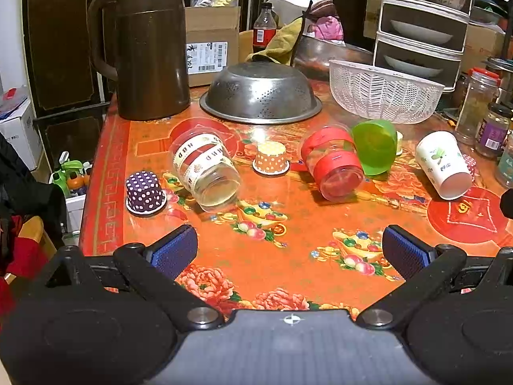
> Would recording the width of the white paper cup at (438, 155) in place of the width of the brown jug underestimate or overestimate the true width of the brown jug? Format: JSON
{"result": "underestimate"}
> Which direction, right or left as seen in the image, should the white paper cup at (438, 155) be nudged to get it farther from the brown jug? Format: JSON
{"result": "right"}
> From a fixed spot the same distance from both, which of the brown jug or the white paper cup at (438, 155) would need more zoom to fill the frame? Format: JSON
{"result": "the white paper cup"}
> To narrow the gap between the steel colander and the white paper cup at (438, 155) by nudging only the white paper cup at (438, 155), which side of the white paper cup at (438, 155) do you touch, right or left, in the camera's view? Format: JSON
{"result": "right"}
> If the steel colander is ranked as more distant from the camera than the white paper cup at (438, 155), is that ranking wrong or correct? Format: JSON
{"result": "correct"}
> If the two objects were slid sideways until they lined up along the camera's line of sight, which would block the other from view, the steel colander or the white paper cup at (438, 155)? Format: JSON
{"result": "the white paper cup"}
